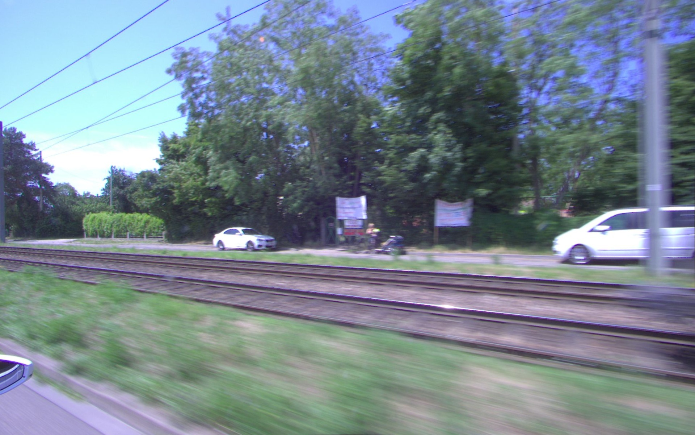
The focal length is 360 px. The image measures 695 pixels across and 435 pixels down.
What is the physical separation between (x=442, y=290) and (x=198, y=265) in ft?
28.5

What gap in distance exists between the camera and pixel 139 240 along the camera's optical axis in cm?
3438

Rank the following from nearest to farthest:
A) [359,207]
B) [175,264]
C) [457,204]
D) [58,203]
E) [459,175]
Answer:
1. [175,264]
2. [459,175]
3. [457,204]
4. [359,207]
5. [58,203]

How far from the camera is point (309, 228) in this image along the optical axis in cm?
2375

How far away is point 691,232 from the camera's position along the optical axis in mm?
3264

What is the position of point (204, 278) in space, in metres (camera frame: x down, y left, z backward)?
(1.50, 4.12, -10.20)

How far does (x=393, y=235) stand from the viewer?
20307mm

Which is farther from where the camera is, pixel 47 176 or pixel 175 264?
pixel 47 176

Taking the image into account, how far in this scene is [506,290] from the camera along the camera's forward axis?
23.6ft

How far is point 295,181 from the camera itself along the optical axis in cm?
2348

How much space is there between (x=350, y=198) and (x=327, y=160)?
4.52m

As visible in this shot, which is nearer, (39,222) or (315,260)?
(315,260)

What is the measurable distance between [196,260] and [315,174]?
11144 millimetres

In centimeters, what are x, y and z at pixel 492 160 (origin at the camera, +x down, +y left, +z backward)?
(-278, -660, -1627)

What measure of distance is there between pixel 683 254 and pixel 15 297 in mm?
9297

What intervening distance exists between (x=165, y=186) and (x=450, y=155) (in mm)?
22868

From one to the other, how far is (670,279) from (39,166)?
62007mm

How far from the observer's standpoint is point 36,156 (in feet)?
161

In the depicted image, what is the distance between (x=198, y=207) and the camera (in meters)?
28.3

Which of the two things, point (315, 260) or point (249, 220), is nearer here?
point (315, 260)

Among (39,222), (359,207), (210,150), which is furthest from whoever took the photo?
(39,222)

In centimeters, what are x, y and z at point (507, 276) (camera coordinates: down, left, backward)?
(133, -421, -939)

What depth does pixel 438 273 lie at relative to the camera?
9429 millimetres
